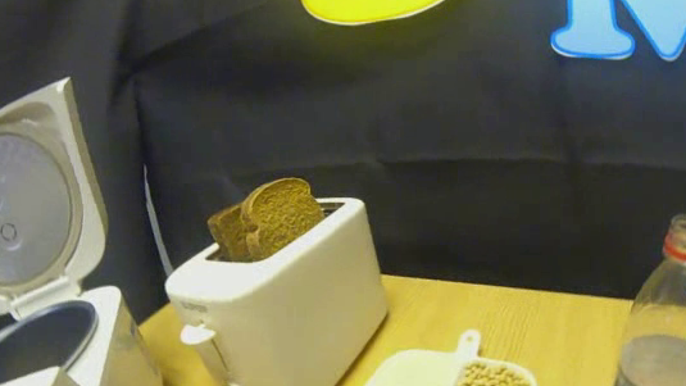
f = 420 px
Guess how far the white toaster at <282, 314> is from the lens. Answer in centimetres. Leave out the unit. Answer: 33.1
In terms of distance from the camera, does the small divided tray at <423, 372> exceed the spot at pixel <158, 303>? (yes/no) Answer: No.
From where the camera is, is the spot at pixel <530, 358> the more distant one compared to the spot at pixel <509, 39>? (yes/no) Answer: No.
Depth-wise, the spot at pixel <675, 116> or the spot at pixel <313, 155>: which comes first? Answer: spot at pixel <675, 116>
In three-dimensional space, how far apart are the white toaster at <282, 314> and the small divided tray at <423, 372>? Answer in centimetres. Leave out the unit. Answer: 15.9
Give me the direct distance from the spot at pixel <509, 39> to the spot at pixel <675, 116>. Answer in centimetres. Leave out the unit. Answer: 25.9
